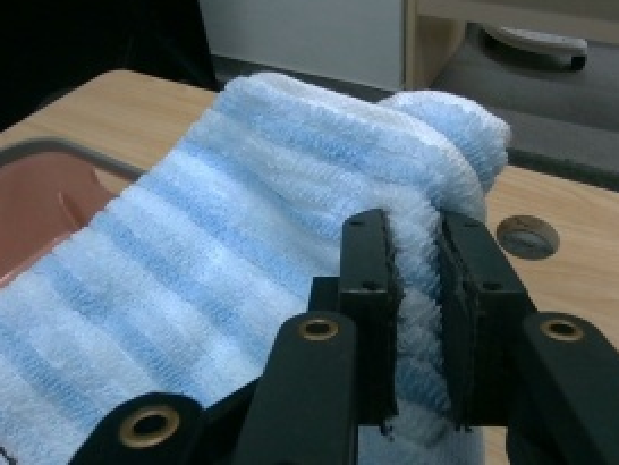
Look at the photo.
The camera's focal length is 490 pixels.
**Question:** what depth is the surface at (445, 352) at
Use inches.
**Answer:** The surface at (445, 352) appears at a camera distance of 3.5 inches.

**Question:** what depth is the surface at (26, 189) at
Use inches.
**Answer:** The surface at (26, 189) appears at a camera distance of 15.7 inches.

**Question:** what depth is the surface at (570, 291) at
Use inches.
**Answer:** The surface at (570, 291) appears at a camera distance of 13.2 inches.

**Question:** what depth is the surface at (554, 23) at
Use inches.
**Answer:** The surface at (554, 23) appears at a camera distance of 46.3 inches.

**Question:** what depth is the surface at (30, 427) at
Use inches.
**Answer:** The surface at (30, 427) appears at a camera distance of 3.7 inches.

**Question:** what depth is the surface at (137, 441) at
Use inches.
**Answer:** The surface at (137, 441) appears at a camera distance of 2.2 inches.

